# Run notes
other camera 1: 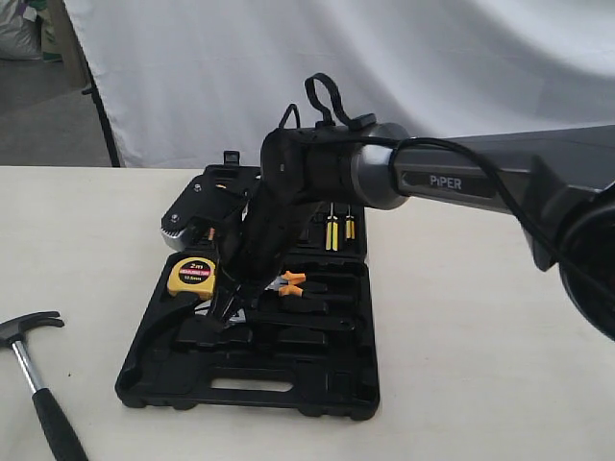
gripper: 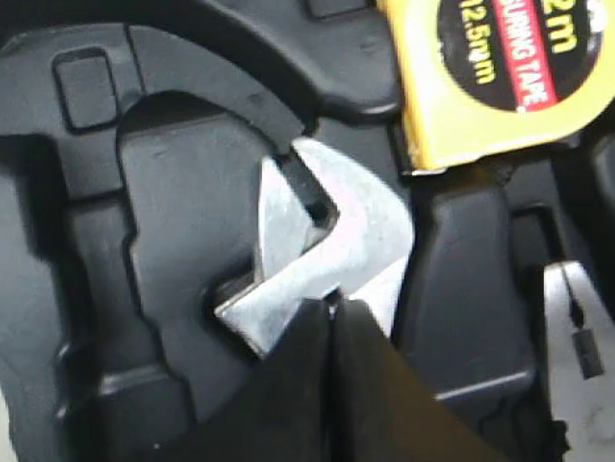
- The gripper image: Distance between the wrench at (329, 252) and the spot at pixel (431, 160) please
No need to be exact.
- around 3 cm
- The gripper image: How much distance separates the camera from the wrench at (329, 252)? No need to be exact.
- around 14 cm
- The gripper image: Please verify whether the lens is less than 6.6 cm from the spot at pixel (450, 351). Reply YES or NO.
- NO
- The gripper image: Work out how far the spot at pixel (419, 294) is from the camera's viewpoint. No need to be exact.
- around 14 cm
